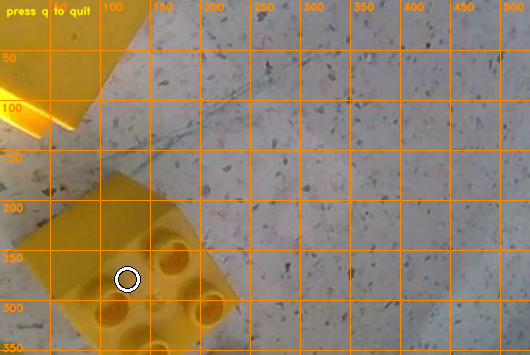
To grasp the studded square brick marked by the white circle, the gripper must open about 3.1cm.
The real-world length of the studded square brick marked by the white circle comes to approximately 4.7cm.
